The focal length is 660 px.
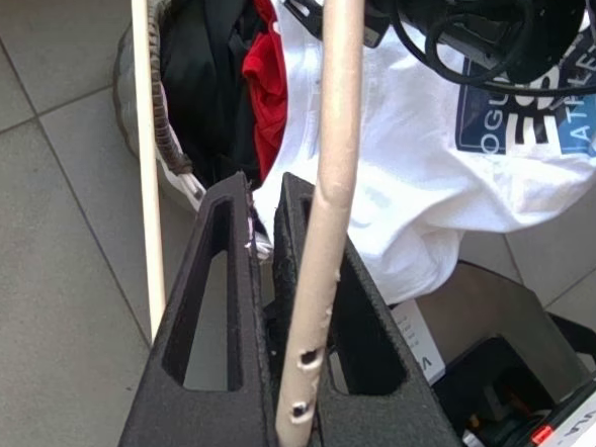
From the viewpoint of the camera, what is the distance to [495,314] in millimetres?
747

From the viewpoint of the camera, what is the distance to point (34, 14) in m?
0.729

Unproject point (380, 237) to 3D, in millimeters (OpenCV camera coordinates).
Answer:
(60, 10, 507)

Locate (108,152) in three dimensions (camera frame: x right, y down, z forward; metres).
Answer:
(-0.227, -0.086, 0.769)

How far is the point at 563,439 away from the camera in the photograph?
524mm

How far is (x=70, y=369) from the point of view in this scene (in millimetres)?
735

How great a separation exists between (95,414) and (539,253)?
2.475 feet

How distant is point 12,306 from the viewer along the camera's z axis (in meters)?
0.703

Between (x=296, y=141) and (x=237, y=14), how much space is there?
0.113m

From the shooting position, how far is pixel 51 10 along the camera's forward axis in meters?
0.739

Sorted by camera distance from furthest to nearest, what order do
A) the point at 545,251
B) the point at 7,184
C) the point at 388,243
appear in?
the point at 545,251, the point at 7,184, the point at 388,243

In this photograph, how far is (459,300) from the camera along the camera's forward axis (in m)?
0.715

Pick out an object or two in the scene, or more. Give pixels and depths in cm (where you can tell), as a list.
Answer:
- black garment (204, 54): 52.0 cm
- cream wire hanger (334, 105)

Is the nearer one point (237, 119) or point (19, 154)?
point (237, 119)

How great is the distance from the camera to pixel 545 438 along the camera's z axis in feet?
1.810

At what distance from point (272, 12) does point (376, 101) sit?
11.6 cm

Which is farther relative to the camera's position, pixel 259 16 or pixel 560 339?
pixel 560 339

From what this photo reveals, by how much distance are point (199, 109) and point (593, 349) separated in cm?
60.5
